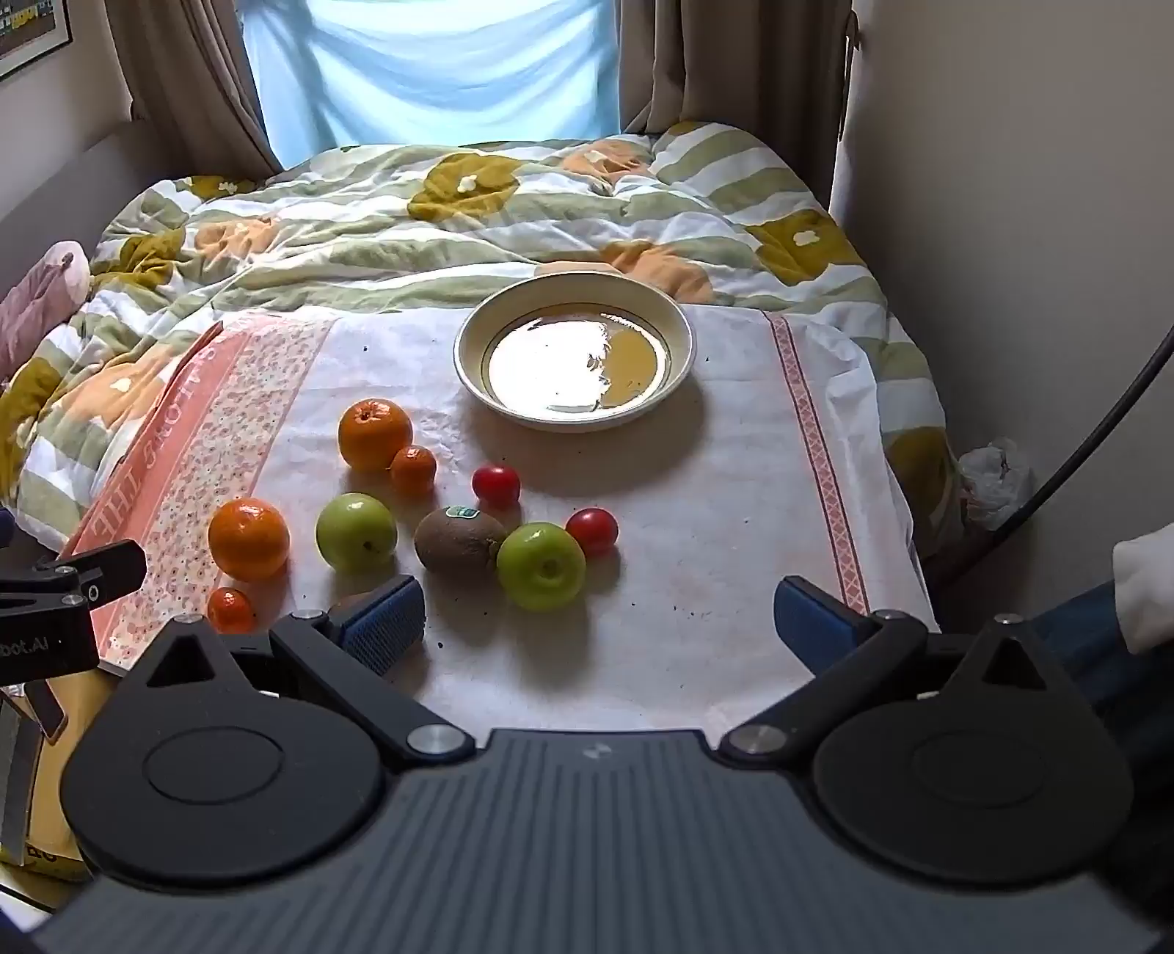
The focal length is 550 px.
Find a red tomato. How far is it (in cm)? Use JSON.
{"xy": [593, 528], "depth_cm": 34.4}
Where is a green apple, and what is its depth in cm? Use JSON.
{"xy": [540, 558], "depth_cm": 30.6}
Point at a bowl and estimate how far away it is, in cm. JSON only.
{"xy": [564, 349], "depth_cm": 48.0}
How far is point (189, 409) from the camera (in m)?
0.458
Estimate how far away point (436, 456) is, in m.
0.414
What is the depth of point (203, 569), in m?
0.344
